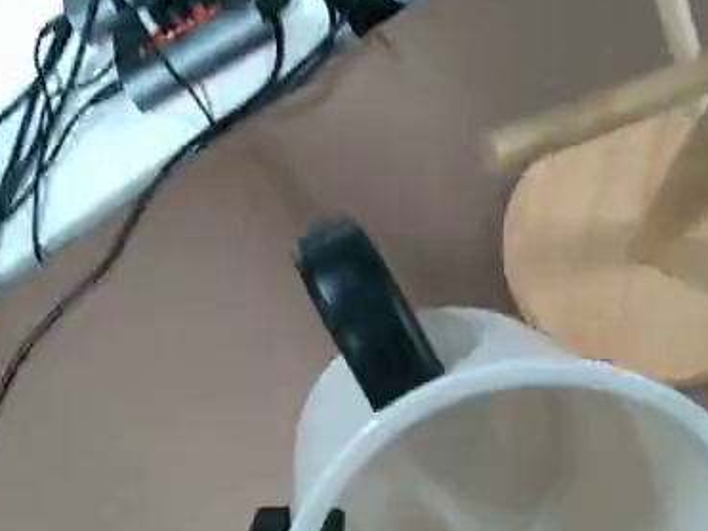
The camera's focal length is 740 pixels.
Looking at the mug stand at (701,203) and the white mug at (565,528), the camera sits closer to the white mug.
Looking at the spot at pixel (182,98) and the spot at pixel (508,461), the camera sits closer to the spot at pixel (508,461).
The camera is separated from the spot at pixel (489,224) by 16.5 inches.
